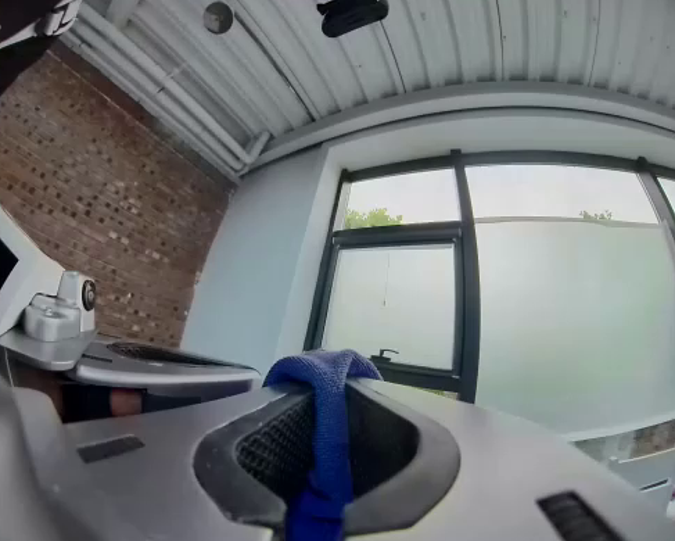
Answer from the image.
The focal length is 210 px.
- Between the point at <426, 261> and the point at <269, 247>, what's closest to the camera? Return JSON.
- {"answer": "point at <426, 261>"}
- Of the point at <290, 96> and the point at <498, 358>, which is a longer way from the camera? Return JSON.
- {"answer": "point at <290, 96>"}
- What's the camera's distance to the point at <369, 149>? (Unit: m) No need to be exact. Return JSON.
- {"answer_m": 1.5}
- Estimate depth: the point at <366, 279>. (Unit: m) No need to be exact. Return JSON.
- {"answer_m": 1.4}
- Along the viewing direction, how far away is the point at <331, 269>? (Unit: m) No need to be exact. Return JSON.
- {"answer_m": 1.5}
